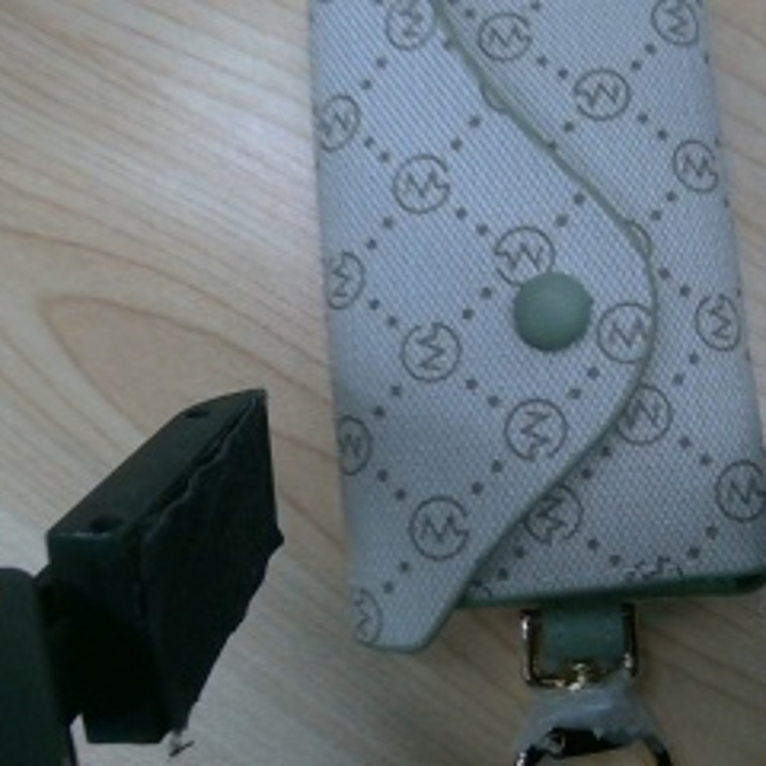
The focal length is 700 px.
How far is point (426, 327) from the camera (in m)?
0.10
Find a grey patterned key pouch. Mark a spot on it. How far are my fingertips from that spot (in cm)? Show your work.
Where the fingertips would meet: at (529, 422), depth ≈ 11.2 cm
Grey patterned key pouch: at (553, 464), depth ≈ 9.2 cm
Ahead = object depth - fingertip depth = 9.2 - 11.2 = -2.0 cm
Right of the fingertips ≈ 0.2 cm
Down from the fingertips ≈ 0.4 cm
Straight-line distance = √(ahead² + right² + down²) = √((-2.0)² + 0.2² + 0.4²) = 2.0 cm
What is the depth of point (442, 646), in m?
0.12
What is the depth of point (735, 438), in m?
0.10
